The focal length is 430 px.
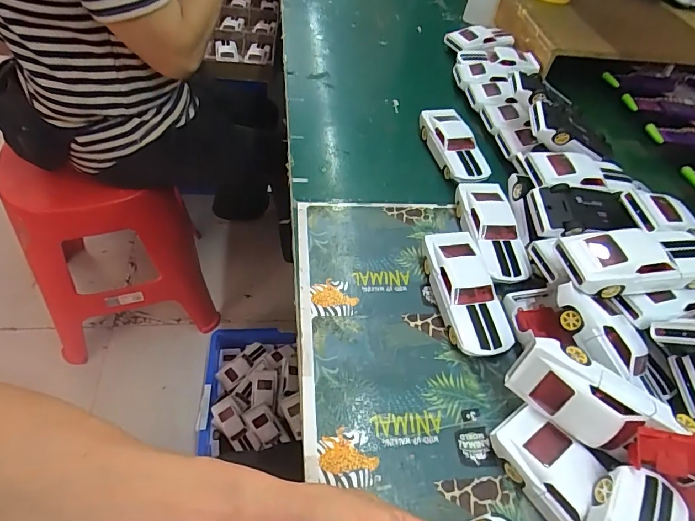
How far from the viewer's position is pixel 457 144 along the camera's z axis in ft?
1.740

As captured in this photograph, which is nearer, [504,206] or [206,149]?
[504,206]

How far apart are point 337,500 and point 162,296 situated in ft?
2.905

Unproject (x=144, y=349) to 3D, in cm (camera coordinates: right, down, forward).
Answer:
(-52.7, 23.0, 112.0)

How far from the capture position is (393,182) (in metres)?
0.516

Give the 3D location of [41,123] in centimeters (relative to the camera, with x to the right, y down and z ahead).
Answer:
(-50.1, -22.4, 69.5)

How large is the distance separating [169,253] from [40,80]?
0.417 meters

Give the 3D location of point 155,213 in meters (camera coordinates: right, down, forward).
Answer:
(-0.383, -0.094, 0.854)

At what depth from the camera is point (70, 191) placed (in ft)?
2.603

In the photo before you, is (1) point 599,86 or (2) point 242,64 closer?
(1) point 599,86

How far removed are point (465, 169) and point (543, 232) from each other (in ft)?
0.457

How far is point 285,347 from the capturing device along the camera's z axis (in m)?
1.110

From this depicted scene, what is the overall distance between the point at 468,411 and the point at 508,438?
4.1 centimetres

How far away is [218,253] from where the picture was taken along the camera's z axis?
4.503 feet

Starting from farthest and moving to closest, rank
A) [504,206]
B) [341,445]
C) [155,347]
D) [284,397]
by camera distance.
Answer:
[155,347]
[284,397]
[504,206]
[341,445]

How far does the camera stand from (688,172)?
1.848 feet

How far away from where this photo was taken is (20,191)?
782 mm

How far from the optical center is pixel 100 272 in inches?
50.94

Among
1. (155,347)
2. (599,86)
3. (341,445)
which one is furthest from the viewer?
(155,347)

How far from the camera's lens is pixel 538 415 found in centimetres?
33.3

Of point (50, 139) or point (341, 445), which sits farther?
point (50, 139)

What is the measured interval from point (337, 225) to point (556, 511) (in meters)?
0.312

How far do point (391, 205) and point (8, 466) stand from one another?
394 mm
